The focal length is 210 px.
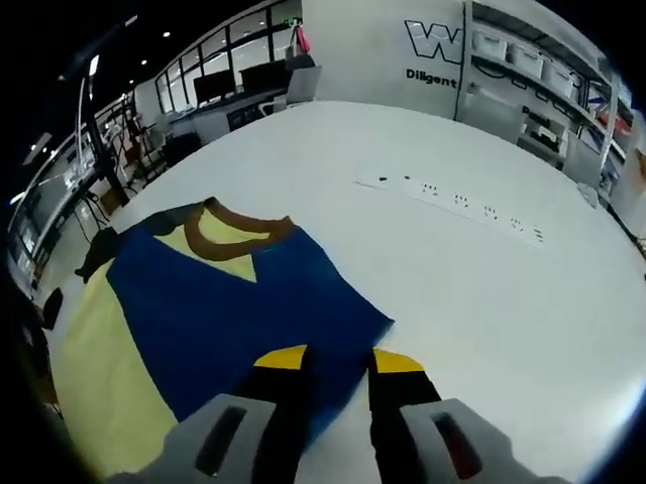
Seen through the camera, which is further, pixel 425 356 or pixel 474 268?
pixel 474 268

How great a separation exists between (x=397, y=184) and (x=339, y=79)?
95.46 inches

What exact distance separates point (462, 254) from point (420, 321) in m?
0.08

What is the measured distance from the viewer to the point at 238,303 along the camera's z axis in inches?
5.34

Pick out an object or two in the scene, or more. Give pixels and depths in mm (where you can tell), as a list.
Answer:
- white power strip (459, 205): 217 mm
- brown collar (237, 235): 187 mm
- yellow-green template sheet (96, 378)
- blue garment (237, 318): 126 mm

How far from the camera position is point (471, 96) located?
1021mm

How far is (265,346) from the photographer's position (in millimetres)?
115

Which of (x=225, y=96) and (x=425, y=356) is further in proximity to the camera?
(x=225, y=96)

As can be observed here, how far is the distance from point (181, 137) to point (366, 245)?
254.8 centimetres

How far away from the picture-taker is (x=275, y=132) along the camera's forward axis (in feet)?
1.38

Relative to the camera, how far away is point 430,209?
0.692 feet

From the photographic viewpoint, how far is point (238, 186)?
10.18 inches

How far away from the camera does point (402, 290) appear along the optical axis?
0.15 m

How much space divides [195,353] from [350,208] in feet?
0.62

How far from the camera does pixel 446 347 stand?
0.12 meters

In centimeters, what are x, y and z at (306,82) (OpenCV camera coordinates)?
(-25.8, -151.2, 142.8)

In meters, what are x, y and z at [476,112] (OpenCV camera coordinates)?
(1.054, -1.049, 1.066)
